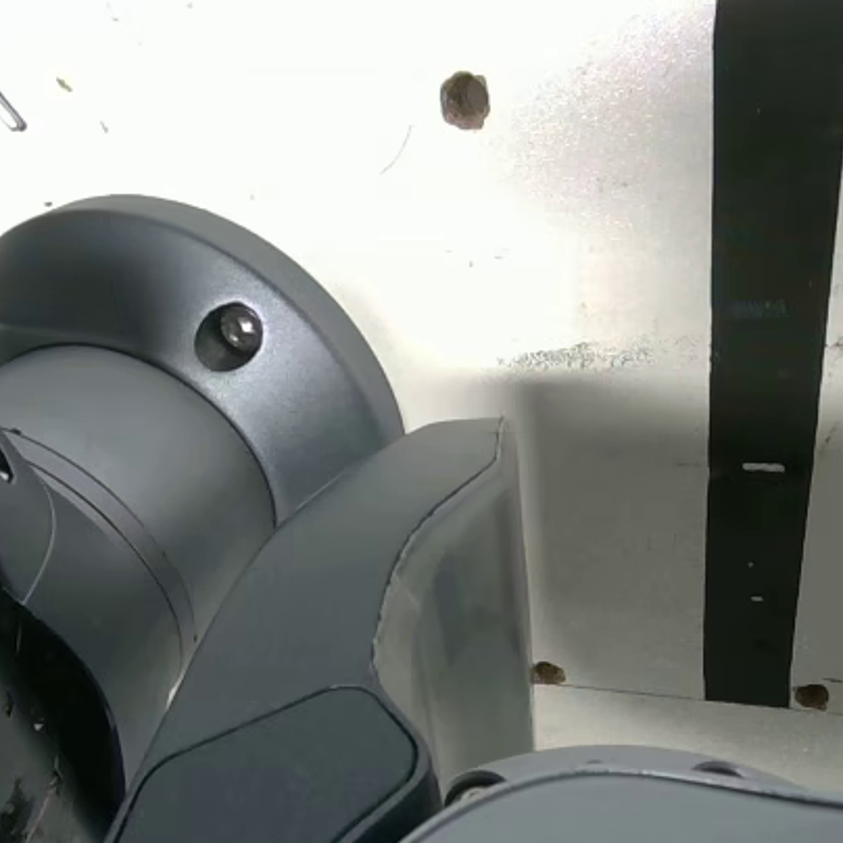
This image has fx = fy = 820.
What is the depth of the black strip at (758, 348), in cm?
14.2
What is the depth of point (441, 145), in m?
0.14
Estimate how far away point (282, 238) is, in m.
0.16
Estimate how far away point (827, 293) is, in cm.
14.0
